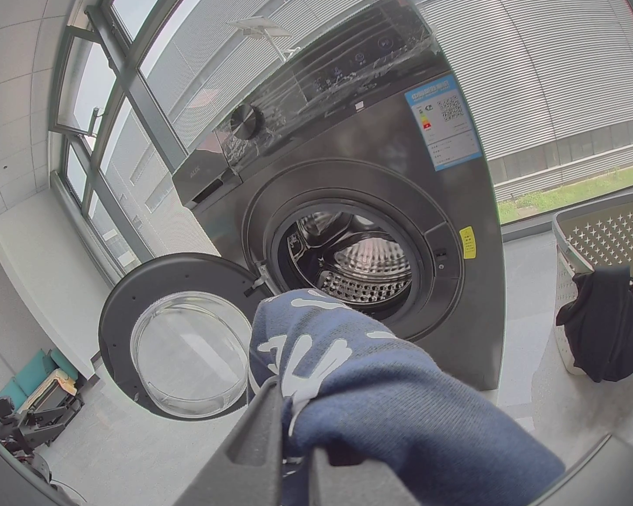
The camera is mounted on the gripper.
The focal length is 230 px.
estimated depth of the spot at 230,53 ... 91.9 centimetres
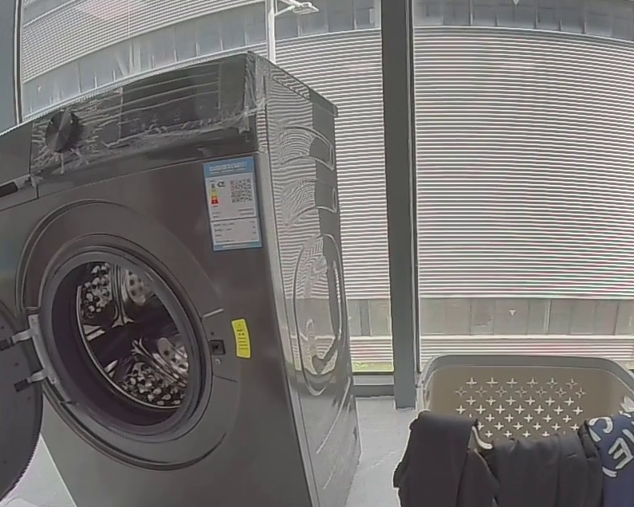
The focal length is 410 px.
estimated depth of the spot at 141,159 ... 55.8 centimetres
